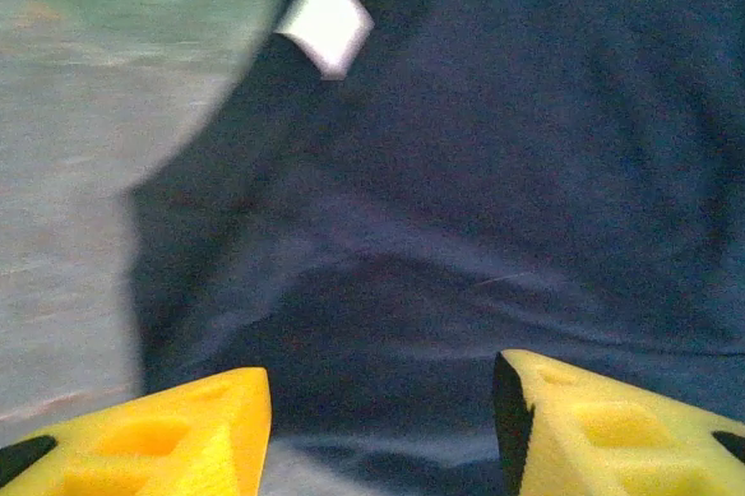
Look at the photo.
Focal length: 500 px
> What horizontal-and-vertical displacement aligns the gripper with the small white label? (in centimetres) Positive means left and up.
[2.1, 4.7]
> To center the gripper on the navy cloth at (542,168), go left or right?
right
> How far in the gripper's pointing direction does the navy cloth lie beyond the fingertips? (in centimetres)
11.3
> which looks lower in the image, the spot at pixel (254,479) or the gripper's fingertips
the spot at pixel (254,479)
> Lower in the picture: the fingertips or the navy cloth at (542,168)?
the fingertips
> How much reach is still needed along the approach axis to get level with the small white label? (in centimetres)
13.1
